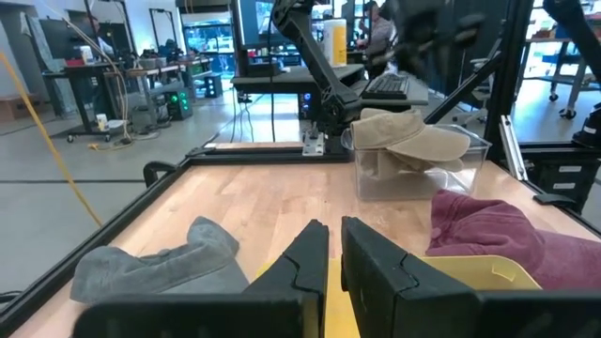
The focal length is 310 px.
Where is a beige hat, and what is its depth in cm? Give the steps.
Location: (395, 131)
Endpoints: (351, 125), (469, 144)
Apparent span = √((469 - 351)² + (144 - 125)²) = 120 px
Physical span ≈ 19.1 cm
Depth = focal length × physical span / apparent span = 310 × 19.1 / 120 = 49.3 cm
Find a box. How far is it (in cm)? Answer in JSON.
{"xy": [408, 186], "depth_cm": 54.9}
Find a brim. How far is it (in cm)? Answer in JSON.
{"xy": [439, 145], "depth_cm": 49.9}
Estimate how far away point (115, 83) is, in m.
3.896
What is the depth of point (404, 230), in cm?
47.0
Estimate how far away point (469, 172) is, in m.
0.544
